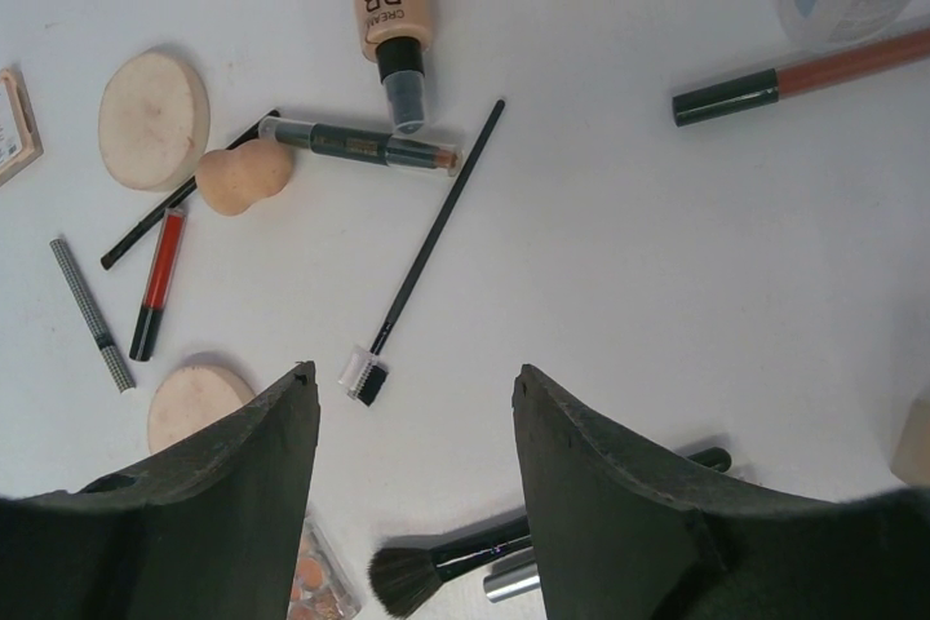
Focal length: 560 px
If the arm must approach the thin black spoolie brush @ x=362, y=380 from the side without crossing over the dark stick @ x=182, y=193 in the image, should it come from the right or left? right
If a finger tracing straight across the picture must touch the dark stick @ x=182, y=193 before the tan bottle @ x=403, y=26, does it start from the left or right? left
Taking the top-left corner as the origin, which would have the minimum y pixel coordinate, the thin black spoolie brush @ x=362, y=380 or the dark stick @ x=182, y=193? the dark stick
